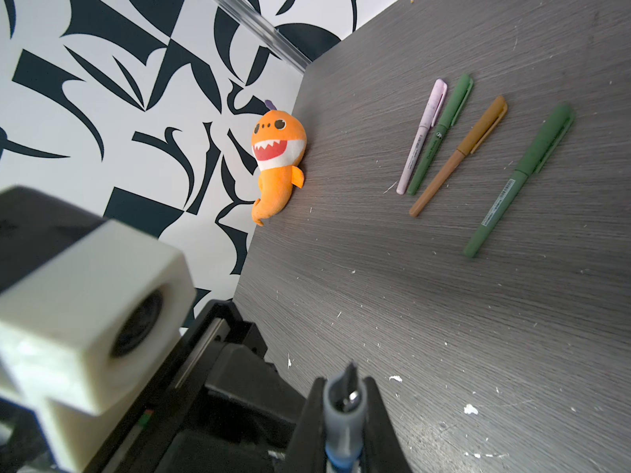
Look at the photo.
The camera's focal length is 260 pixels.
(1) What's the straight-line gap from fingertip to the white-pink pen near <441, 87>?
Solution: 0.340 m, roughly.
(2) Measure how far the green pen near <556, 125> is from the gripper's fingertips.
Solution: 0.251 m in a straight line.
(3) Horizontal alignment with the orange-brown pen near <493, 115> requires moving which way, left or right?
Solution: Right, no doubt.
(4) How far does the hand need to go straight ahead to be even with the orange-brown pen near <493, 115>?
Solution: 0.220 m along the approach axis.
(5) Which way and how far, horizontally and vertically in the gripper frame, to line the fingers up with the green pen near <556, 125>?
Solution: The sideways and vertical offset from the gripper's axis to the green pen near <556, 125> is 0.175 m to the right and 0.068 m up.
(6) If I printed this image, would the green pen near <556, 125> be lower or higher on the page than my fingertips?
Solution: In the image, the green pen near <556, 125> appears higher than the fingertips.
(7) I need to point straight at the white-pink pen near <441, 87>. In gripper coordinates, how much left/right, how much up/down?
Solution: Move 0.122 m to the right and 0.097 m up.
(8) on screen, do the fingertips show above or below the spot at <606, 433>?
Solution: The fingertips appear above the spot at <606, 433> in the 2D image.
